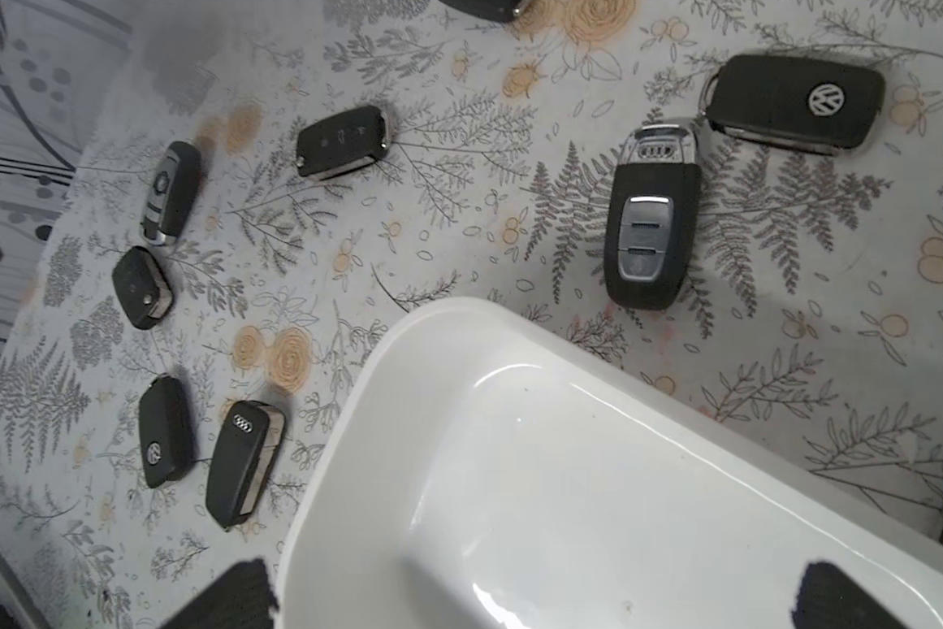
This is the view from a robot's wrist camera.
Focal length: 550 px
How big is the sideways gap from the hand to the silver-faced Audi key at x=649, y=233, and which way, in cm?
right by 5.0 centimeters
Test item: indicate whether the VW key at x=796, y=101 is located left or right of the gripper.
right
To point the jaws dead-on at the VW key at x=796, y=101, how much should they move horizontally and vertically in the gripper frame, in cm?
right by 10.5 centimeters and up by 5.0 centimeters
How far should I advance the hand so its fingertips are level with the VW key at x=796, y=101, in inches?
6.5 inches
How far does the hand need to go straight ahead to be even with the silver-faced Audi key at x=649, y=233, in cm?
16.0 centimeters
